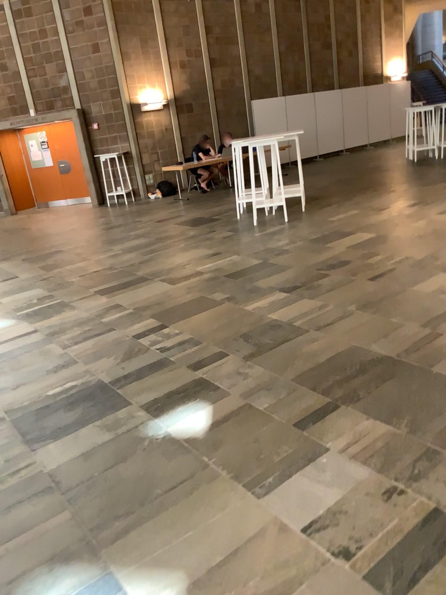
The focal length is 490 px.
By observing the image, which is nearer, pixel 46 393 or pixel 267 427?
pixel 267 427

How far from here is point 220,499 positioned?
2057 mm

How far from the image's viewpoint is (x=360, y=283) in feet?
14.0

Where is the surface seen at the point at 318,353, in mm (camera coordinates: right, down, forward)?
(623, 402, 3178)

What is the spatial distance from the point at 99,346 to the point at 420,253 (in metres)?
3.11

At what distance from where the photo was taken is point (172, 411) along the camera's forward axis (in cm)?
274

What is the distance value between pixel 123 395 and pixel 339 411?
128 cm

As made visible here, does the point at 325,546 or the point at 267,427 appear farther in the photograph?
the point at 267,427

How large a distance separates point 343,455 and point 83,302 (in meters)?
3.26

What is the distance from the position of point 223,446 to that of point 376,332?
1498 mm

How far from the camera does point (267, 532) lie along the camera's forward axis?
1863 mm

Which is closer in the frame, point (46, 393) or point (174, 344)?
point (46, 393)

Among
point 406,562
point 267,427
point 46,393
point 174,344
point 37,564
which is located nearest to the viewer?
point 406,562

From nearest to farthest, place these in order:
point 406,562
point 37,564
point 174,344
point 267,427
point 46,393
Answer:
point 406,562, point 37,564, point 267,427, point 46,393, point 174,344

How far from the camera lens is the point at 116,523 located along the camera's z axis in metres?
2.01

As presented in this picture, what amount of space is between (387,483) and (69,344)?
8.69ft

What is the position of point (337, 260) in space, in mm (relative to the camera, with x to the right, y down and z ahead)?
(1147, -306, 4910)

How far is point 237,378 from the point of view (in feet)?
9.86

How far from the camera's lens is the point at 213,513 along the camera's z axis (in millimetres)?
1990

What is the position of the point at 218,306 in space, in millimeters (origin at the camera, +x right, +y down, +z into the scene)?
(-31, 136, 4215)

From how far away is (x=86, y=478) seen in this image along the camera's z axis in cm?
229

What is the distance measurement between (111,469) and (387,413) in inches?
54.4

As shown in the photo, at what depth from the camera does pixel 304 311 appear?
3.86 m
